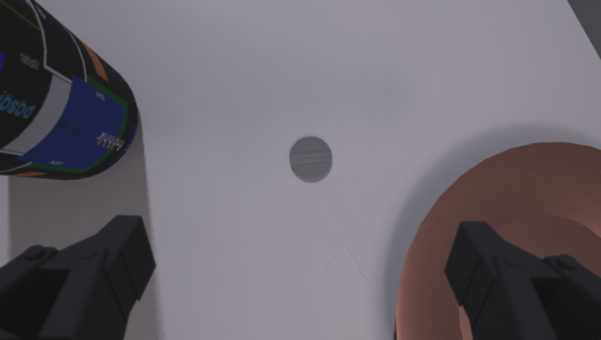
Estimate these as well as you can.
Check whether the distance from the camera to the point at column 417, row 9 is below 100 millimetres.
No.
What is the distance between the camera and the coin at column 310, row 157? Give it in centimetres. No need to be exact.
20 centimetres.
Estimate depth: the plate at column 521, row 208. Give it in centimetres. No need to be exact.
20 centimetres.
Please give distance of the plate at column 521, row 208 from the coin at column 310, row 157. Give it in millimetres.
127 millimetres.
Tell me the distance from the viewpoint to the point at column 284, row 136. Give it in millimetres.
198 millimetres.
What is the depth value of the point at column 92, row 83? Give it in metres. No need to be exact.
0.13 metres.
